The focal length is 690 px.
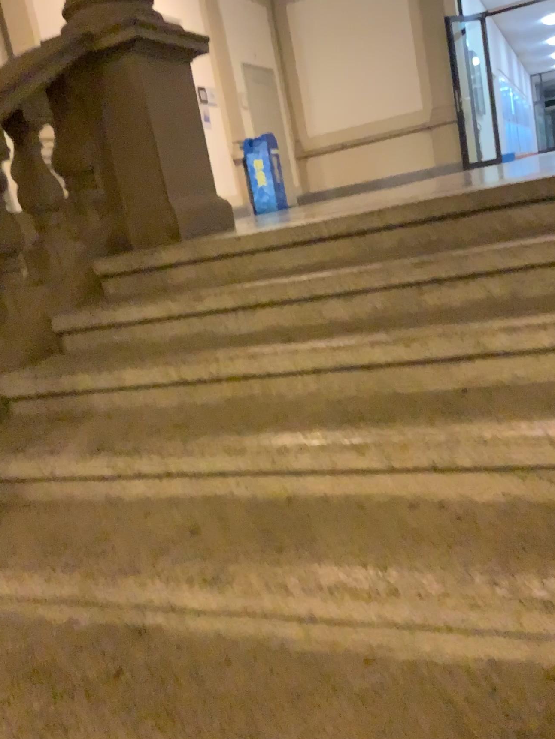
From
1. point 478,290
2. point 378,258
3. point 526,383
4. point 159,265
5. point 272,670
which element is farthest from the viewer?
point 159,265

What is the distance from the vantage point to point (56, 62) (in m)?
2.76

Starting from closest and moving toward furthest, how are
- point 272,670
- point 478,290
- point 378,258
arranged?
point 272,670 → point 478,290 → point 378,258

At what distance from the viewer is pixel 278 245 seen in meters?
2.57

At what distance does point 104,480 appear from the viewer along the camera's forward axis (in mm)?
1923

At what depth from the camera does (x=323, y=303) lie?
7.18 feet

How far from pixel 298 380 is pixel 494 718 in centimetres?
103

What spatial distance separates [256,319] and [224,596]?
104 cm

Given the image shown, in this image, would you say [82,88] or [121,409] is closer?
[121,409]

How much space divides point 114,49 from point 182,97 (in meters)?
0.41

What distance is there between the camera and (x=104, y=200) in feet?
10.0

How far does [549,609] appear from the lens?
119cm

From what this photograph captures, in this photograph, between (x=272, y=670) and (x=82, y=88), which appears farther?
(x=82, y=88)

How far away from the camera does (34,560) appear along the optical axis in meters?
1.66

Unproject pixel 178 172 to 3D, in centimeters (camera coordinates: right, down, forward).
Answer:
(-46, -93, 322)

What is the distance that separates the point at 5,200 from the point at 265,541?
175 cm

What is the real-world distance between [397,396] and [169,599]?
0.75 meters

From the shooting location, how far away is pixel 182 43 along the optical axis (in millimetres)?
3175

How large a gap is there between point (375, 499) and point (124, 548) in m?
0.60

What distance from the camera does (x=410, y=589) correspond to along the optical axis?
1.28 meters

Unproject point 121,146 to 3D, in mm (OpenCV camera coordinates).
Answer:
(-695, -993, 3040)

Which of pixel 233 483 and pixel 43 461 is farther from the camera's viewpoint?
pixel 43 461

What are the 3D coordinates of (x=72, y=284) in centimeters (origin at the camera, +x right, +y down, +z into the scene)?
(-83, -35, 278)
